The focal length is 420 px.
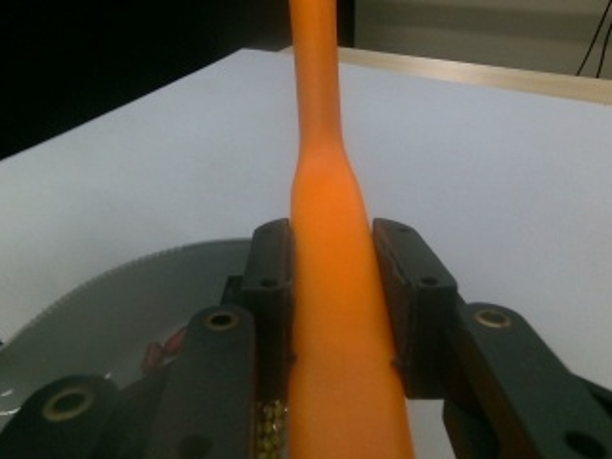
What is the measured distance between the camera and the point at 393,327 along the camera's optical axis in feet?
0.282

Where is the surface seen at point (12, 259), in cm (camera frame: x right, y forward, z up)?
(-18.4, 25.4, -1.9)

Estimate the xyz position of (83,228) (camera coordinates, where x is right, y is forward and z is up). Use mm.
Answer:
(-147, 270, 1)

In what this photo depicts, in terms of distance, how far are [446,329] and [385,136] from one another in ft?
0.831

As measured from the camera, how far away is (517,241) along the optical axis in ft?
0.702

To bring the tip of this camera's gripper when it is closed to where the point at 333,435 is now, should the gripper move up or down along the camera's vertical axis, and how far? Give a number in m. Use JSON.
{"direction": "down", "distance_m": 0.028}

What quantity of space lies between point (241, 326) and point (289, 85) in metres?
0.380

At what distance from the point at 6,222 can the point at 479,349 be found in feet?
1.073

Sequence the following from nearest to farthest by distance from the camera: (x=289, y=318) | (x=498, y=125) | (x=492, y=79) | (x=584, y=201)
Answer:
(x=289, y=318), (x=584, y=201), (x=498, y=125), (x=492, y=79)

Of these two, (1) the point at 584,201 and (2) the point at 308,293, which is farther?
(1) the point at 584,201

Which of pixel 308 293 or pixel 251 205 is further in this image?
pixel 251 205

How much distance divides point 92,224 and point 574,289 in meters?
0.277

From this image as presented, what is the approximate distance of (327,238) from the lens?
10.5cm

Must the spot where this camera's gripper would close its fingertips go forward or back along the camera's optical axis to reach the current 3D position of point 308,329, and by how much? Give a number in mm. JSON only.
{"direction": "back", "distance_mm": 28}

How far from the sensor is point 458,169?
269 mm

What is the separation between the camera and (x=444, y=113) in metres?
0.327

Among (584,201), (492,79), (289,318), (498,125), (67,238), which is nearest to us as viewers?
(289,318)

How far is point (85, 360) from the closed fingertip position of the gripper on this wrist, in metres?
0.129

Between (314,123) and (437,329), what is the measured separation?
10.5cm

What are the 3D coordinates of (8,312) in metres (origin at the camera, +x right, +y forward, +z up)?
(-0.161, 0.219, -0.045)

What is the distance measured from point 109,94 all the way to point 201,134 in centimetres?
46.5

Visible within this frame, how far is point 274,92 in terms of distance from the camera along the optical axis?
40.5cm

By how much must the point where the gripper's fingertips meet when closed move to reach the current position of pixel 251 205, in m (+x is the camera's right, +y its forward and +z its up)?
(-0.041, 0.154, 0.022)

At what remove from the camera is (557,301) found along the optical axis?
18.4 centimetres

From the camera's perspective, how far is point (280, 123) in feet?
1.159

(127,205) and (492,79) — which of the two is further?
(492,79)

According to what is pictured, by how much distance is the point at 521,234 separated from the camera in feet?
0.714
